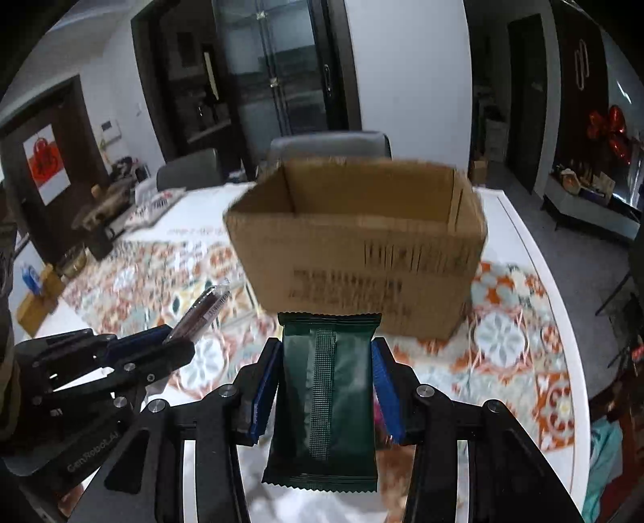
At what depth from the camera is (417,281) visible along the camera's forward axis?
193mm

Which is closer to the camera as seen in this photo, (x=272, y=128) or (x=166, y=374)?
(x=166, y=374)

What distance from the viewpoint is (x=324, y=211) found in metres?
0.344

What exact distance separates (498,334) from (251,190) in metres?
0.335

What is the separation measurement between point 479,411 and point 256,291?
0.262m

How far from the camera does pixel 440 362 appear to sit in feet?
0.777

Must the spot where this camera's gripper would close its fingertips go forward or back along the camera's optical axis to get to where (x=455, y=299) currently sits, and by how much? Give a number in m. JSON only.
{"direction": "forward", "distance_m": 0.065}

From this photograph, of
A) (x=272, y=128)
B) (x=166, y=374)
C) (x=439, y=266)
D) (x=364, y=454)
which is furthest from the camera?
(x=272, y=128)

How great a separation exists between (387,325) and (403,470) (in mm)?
149

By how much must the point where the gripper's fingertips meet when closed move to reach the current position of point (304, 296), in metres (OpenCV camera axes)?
(-0.023, -0.016, 0.132)

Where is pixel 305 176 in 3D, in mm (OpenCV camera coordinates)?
(-27, -135, 311)

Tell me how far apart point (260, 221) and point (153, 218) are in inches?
25.66

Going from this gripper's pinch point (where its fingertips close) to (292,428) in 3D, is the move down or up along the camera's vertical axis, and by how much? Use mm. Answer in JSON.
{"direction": "down", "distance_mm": 31}

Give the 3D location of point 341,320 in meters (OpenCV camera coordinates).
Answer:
(0.008, 0.022, 0.123)

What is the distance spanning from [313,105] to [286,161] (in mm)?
1216

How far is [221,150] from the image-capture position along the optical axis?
83.03 inches

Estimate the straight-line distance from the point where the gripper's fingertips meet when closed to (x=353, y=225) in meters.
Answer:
0.088

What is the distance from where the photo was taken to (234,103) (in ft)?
4.079

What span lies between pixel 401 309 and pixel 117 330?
18.61 inches

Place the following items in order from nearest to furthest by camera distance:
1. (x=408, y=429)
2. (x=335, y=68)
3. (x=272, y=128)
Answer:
(x=408, y=429)
(x=335, y=68)
(x=272, y=128)

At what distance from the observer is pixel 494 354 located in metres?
0.227

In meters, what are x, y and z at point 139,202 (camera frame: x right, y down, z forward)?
(-0.607, -0.244, 0.615)

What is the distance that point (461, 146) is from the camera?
103.3 cm

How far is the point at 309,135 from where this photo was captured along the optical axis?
64.1cm

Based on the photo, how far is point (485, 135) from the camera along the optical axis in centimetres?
233.5

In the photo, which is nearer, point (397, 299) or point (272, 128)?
point (397, 299)
